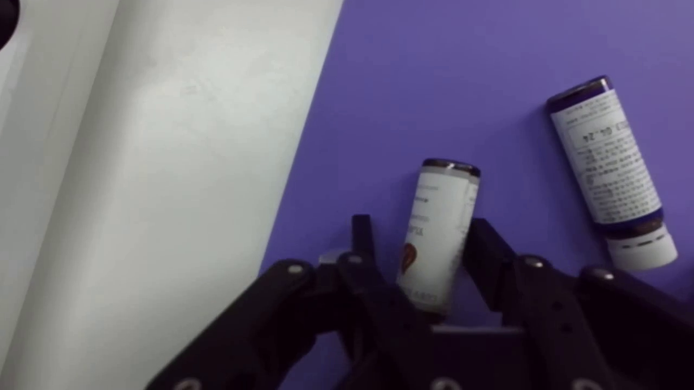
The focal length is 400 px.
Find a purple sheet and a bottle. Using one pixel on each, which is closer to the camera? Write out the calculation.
Purple sheet: at (444, 69), depth ≈ 17.7 cm
Bottle: at (586, 112), depth ≈ 15.5 cm
Compare the depths: 15.5 < 17.7
Closer to the camera: bottle
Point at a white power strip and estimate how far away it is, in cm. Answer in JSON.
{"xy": [51, 52], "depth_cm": 14.7}
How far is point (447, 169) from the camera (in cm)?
15.5
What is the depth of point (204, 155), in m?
0.177
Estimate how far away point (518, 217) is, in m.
0.176
